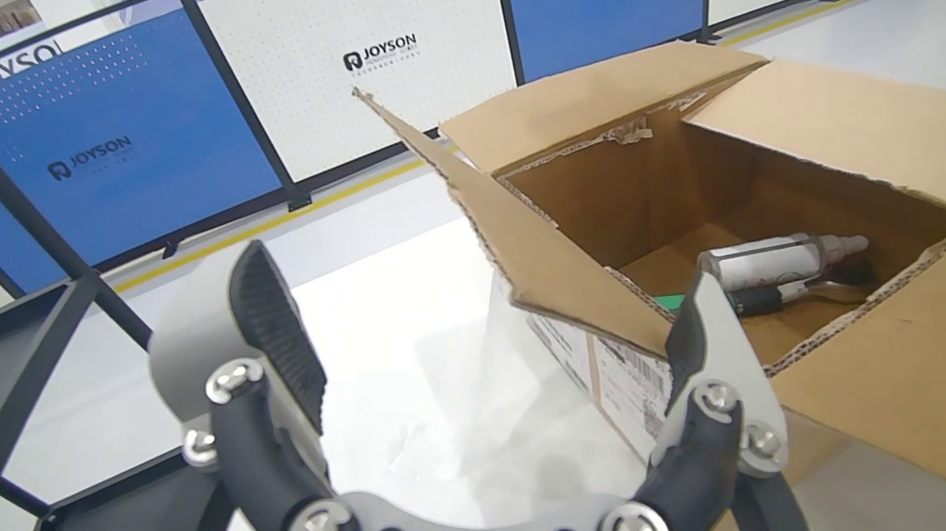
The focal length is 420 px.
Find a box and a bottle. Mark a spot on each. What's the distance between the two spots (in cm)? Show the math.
Box: at (614, 168), depth ~ 37.9 cm
Bottle: at (802, 255), depth ~ 34.6 cm
Offset in the image plane ~ 17.0 cm
Depth offset = 37.9 - 34.6 = 3.3 cm
Total distance = sqrt(offset in the image plane**2 + depth offset**2) = sqrt(17.0**2 + 3.3**2) = 17.3 cm
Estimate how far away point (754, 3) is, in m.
2.926
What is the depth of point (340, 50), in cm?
213.4
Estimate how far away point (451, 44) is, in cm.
232.1
